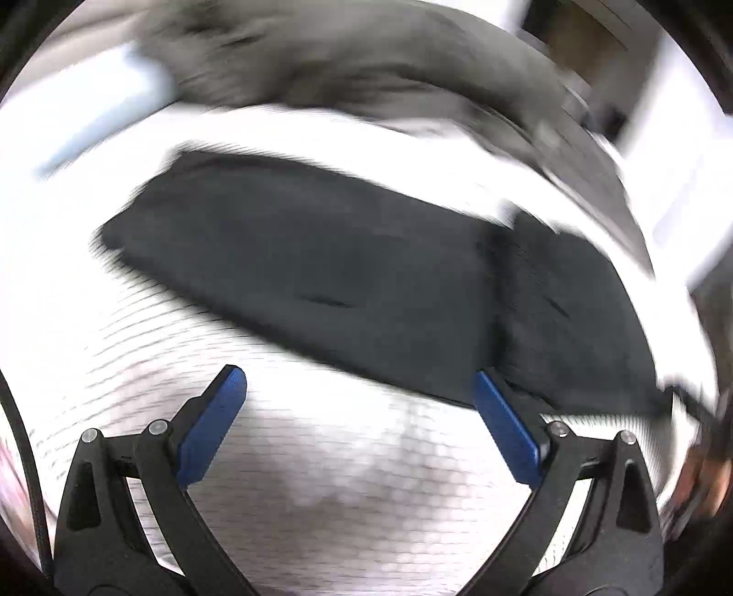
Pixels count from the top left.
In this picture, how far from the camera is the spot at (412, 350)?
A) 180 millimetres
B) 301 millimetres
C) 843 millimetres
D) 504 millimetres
A)

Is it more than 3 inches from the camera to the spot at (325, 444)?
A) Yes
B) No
A)

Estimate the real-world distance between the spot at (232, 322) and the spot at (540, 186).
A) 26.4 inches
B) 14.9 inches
A)

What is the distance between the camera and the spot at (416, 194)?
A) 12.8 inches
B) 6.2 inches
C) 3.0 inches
A)

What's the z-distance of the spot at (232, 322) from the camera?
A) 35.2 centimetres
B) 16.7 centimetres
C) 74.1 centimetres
B)

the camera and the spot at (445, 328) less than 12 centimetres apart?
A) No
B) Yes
A)

